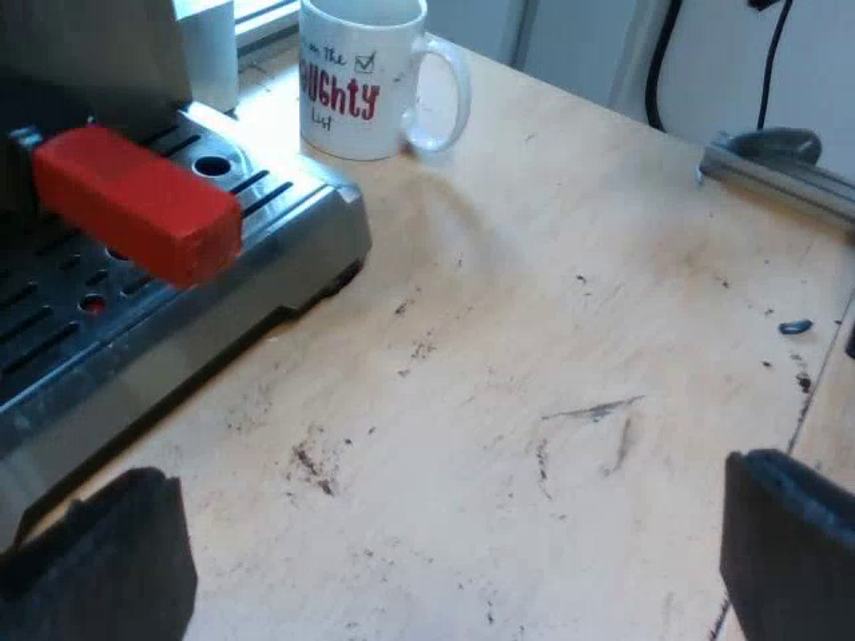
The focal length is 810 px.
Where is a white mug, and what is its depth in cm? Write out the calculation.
Location: (364, 47)
Opposite edges: (301, 80), (469, 80)
Size in pixels = 469 − 301 = 168 px
Real size ≈ 11.1 cm
Depth = focal length × real size / size in pixels = 810 × 11.1 / 168 = 53.5 cm
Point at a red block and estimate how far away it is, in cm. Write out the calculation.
Location: (143, 206)
Opposite edges: (36, 149), (233, 257)
Size in pixels = √((233 − 36)² + (257 − 149)²) = 225 px
Real size ≈ 5.0 cm
Depth = focal length × real size / size in pixels = 810 × 5.0 / 225 = 18.0 cm
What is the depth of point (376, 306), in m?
0.455
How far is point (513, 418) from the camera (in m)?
0.409
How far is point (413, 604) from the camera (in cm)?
32.8
